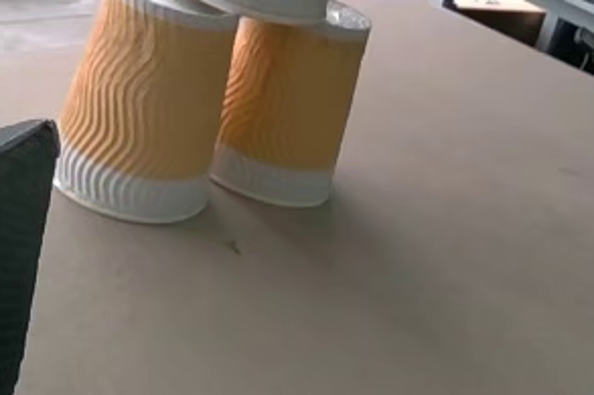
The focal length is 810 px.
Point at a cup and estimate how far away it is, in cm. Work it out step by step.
Position in the image: (144, 104)
Endpoints: (74, 83), (220, 107)
Size in pixels = √((220 − 74)² + (107 − 83)²) = 148 px
True size ≈ 5.8 cm
Depth = focal length × true size / size in pixels = 810 × 5.8 / 148 = 31.7 cm
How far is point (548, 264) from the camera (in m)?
0.37
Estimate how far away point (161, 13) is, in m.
0.29
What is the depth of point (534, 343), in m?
0.30
